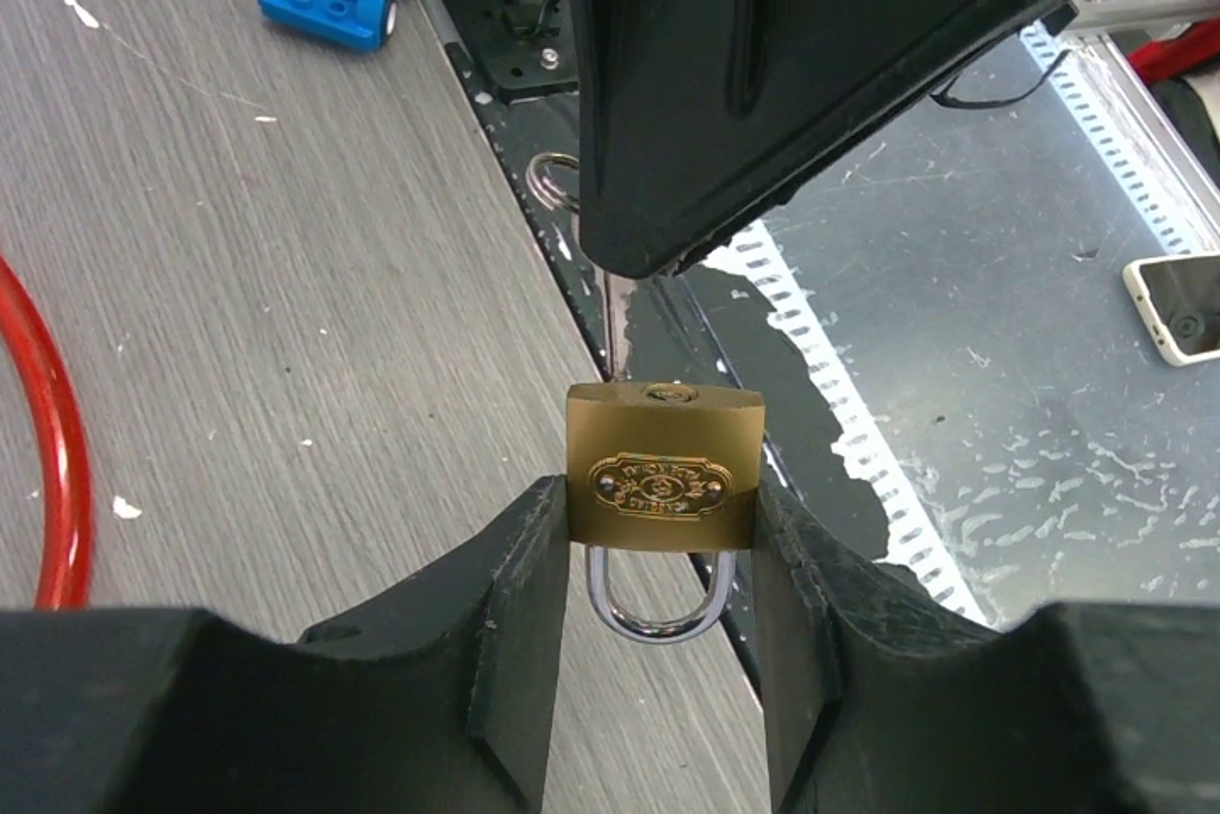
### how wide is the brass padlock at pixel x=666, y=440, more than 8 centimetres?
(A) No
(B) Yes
A

